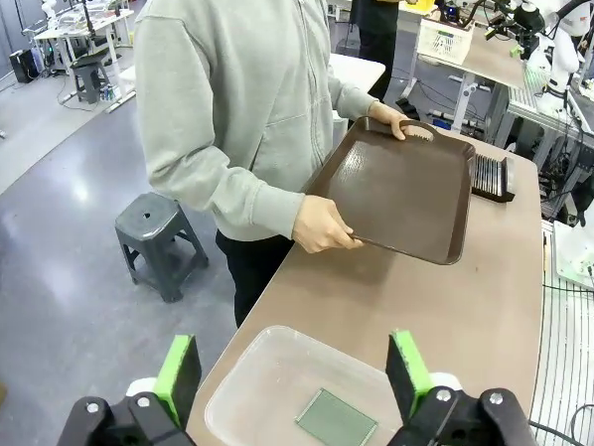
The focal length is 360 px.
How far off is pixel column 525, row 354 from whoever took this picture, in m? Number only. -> 0.600
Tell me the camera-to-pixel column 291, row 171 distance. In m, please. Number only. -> 0.693
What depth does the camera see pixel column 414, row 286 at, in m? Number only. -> 0.722
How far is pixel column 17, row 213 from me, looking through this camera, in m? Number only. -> 2.090
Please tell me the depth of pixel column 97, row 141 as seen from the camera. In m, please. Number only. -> 2.655
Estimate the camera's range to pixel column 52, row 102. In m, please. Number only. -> 3.287
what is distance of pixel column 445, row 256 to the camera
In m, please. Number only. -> 0.567
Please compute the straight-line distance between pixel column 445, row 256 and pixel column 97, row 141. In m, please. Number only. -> 2.940
